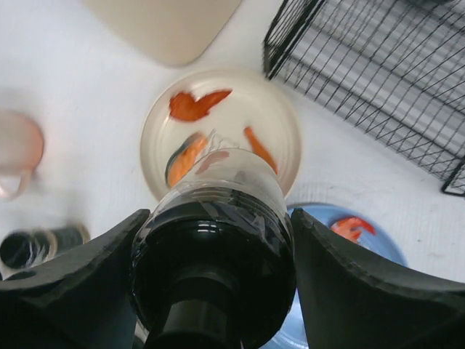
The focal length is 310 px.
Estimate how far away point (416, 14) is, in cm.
36.5
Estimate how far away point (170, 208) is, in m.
0.102
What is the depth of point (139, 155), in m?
0.390
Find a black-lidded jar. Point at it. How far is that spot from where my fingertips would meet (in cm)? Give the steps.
Where the fingertips would meet: at (220, 215), depth ≈ 14.9 cm
Black-lidded jar: at (213, 275), depth ≈ 8.7 cm
Ahead = object depth - fingertip depth = 8.7 - 14.9 = -6.2 cm
Right of the fingertips ≈ -0.2 cm
Down from the fingertips ≈ 0.9 cm
Total distance = √(ahead² + right² + down²) = √((-6.2)² + (-0.2)² + 0.9²) = 6.3 cm
